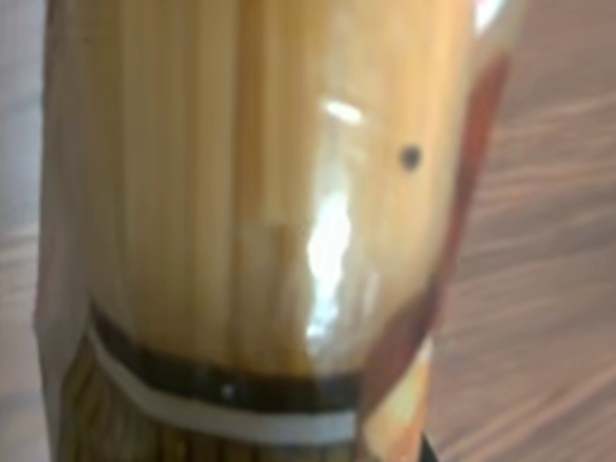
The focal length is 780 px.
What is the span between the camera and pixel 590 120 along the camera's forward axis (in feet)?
1.618

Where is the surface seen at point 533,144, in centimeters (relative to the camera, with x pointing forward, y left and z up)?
(47.5, -13.2, 5.2)

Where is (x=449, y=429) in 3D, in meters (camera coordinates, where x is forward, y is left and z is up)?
(0.450, -0.077, -0.109)

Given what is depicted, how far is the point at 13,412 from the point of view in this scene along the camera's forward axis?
1.156 feet

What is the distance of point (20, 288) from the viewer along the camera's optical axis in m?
0.353

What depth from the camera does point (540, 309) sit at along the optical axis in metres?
0.476

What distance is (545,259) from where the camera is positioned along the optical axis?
0.478m

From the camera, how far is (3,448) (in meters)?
0.351

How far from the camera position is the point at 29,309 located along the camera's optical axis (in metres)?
0.354

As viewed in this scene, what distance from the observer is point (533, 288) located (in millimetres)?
475

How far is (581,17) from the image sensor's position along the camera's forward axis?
490 millimetres
